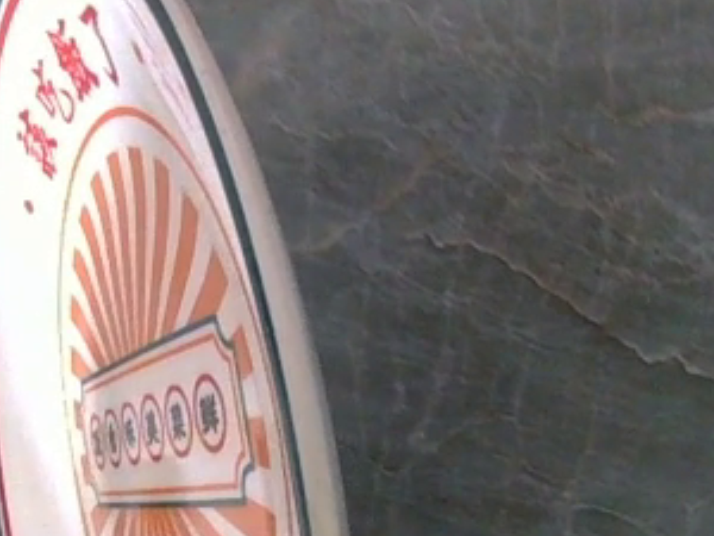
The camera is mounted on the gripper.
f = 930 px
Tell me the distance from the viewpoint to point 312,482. About 0.083 meters
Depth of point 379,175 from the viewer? About 0.203 meters
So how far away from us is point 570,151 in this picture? About 0.177 meters
